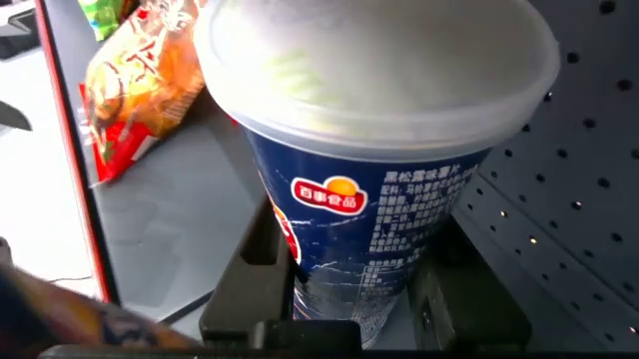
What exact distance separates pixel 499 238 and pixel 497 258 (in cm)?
1.6

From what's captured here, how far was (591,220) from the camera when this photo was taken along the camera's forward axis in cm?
18.7

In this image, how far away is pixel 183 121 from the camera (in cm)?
36.1

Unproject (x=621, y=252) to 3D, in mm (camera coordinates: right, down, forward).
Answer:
(170, 39, 181)

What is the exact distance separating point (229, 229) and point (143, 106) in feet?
0.477

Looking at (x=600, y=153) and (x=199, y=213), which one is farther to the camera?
(x=199, y=213)

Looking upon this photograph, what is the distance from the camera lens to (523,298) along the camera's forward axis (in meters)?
0.238

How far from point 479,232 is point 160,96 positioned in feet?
1.000

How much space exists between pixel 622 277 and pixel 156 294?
0.310 meters

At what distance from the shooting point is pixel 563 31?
0.155m

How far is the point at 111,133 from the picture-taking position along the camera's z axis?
1.006 feet

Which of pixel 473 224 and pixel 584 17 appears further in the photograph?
pixel 473 224

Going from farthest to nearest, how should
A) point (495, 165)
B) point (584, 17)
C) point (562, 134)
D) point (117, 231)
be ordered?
point (117, 231) → point (495, 165) → point (562, 134) → point (584, 17)

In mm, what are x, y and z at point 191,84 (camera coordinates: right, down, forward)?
(-117, -92, 304)

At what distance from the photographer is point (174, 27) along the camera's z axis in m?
0.265

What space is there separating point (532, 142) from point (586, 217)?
53 millimetres

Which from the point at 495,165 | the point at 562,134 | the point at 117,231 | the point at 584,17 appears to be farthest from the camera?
the point at 117,231

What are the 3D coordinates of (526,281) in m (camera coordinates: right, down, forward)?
(0.158, 0.075, 0.244)

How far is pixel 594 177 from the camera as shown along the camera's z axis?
0.174 metres

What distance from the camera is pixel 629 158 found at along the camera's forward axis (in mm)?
156

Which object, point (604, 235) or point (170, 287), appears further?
point (170, 287)

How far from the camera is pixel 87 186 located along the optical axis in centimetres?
31.8

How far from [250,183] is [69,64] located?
33.6 cm
